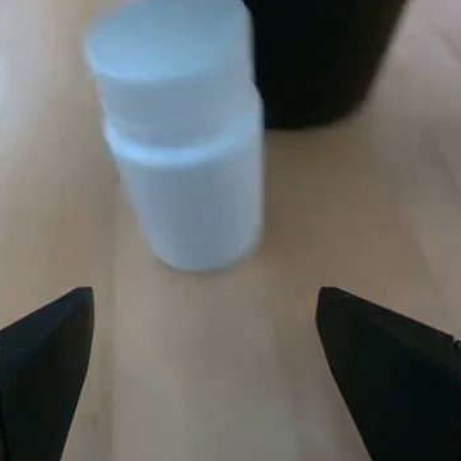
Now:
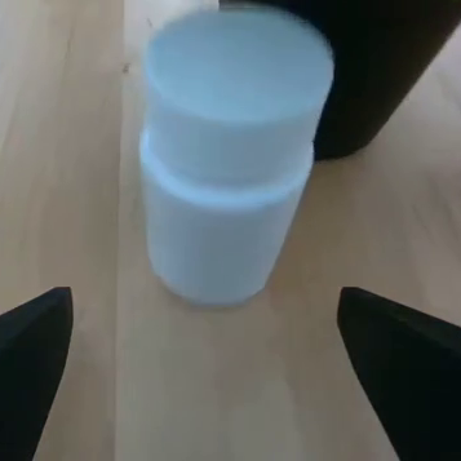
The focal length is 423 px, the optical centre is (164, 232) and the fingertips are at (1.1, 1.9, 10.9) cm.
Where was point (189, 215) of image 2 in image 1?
[153, 180]
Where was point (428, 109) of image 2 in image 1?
[429, 70]
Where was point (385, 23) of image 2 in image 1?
out of view
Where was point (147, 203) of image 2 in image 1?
[124, 177]
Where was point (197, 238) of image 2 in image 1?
[168, 202]
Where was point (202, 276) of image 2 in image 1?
[186, 244]
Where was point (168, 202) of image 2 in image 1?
[136, 170]
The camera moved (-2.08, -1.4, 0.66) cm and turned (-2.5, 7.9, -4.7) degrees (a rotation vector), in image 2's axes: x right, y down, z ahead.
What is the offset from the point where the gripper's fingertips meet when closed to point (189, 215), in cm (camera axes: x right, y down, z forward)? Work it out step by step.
Same point in image 1: (153, 180)
Lens distortion: small
Corrected for the turn = (153, 180) rotated by (2.5, -7.9, 4.7) degrees = (99, 157)
Parallax in x = 99 - 189 = -90 px
Pixels from centre = 99 - 164 = -65 px
Depth = (focal length × move right - pixels from centre × move ahead) / parallax = (423 × (-2.08) - (-65) × 0.66) / (-90) = (-879.84 - (-42.9)) / (-90) = -836.94 / (-90) = 9.3 cm
Right of the camera = (x - centre x) × depth / focal length = (189 - 164) × 9.3 / 423 = 0.5 cm
Down from the camera = (y - centre y) × depth / focal length = (215 - 232) × 9.3 / 423 = -0.4 cm
From the fingertips = (right, down, depth) - fingertips = (0.5, -0.4, 9.3) - (1.1, 1.9, 10.9) = (-0.6, -2.3, -1.6) cm
Between the fingers? no
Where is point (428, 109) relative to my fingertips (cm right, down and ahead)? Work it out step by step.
Same point in image 1: (429, 70)
Lens distortion: small
Corrected for the turn = (429, 70) rotated by (2.5, -7.9, 4.7) degrees = (369, 80)
Parallax in x = 369 - 428 = -59 px
Pixels from centre = 369 - 164 = 205 px
Depth = (focal length × move right - pixels from centre × move ahead) / parallax = (423 × (-2.08) - 205 × 0.66) / (-59) = (-879.84 - 135.3) / (-59) = -1015.14 / (-59) = 17.2 cm
Right of the camera = (x - centre x) × depth / focal length = (428 - 164) × 17.2 / 423 = 10.7 cm
Down from the camera = (y - centre y) × depth / focal length = (109 - 232) × 17.2 / 423 = -5.0 cm
From the fingertips = (right, down, depth) - fingertips = (10.7, -5.0, 17.2) - (1.1, 1.9, 10.9) = (9.6, -6.9, 6.3) cm
Between the fingers? no
